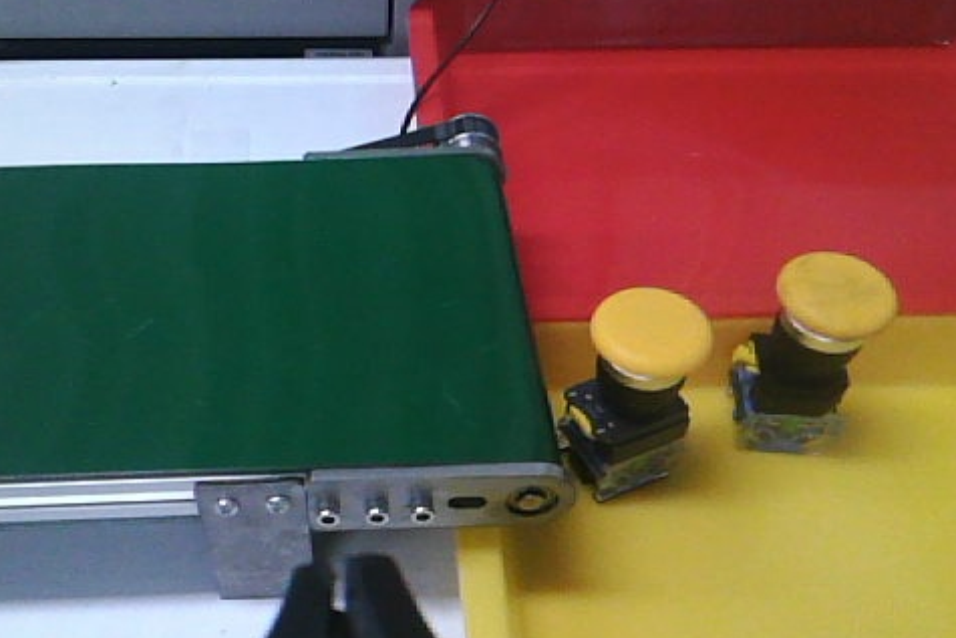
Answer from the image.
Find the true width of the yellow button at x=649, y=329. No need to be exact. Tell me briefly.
I'd say 4 centimetres.
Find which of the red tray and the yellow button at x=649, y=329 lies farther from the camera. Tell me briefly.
The more distant is the red tray.
